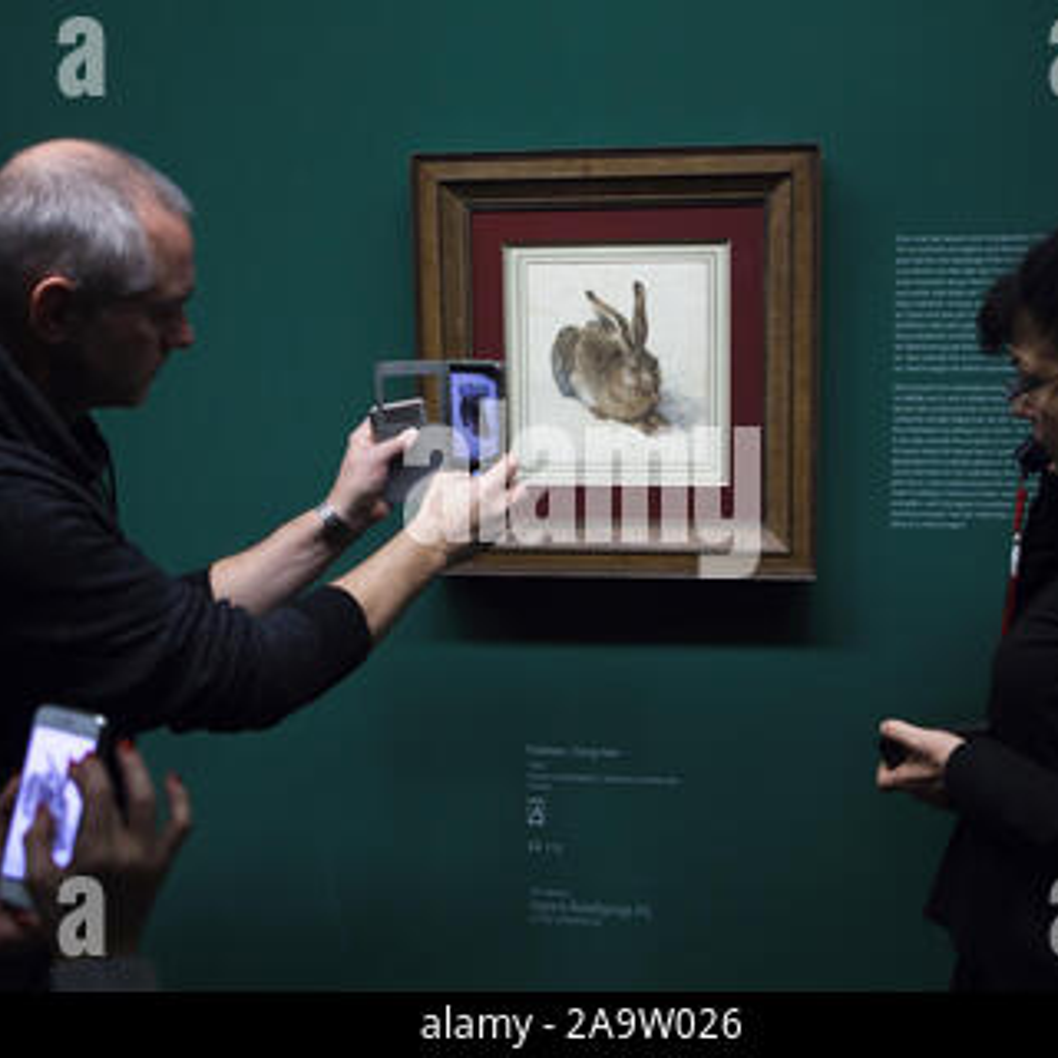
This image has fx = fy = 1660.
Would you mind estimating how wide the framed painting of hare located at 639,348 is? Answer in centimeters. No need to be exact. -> 37 cm
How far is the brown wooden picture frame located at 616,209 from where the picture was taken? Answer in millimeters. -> 1746 mm
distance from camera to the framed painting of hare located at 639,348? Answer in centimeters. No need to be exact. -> 177 cm
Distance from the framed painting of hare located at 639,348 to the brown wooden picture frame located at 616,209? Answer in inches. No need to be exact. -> 6 in
